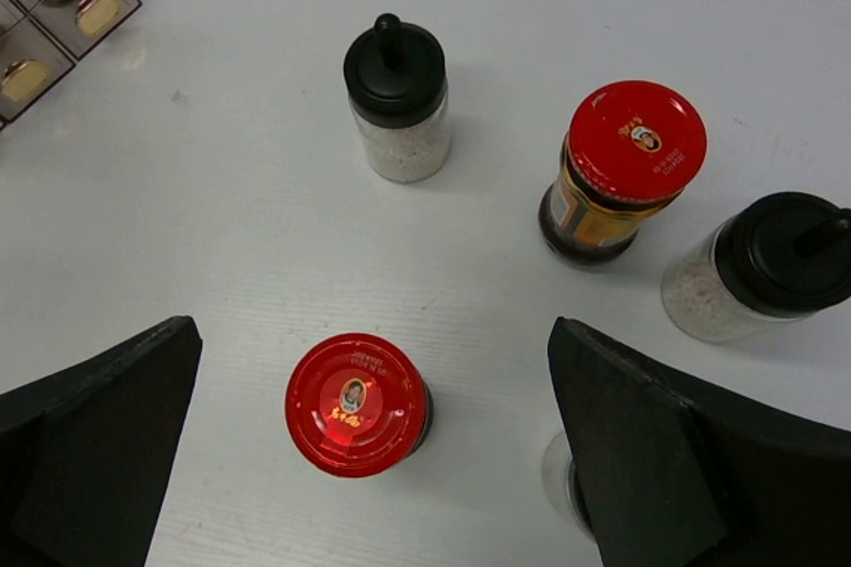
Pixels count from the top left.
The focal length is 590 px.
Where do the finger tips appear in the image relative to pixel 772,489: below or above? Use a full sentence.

The finger tips appear above pixel 772,489 in the image.

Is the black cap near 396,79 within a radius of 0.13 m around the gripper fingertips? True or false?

False.

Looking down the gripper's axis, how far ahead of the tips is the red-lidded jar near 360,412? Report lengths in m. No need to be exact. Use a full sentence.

The fingertips would draw level with the red-lidded jar near 360,412 after a forward move of 0.04 m.

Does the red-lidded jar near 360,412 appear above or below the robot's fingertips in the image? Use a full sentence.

The red-lidded jar near 360,412 appears below the robot's fingertips in the image.

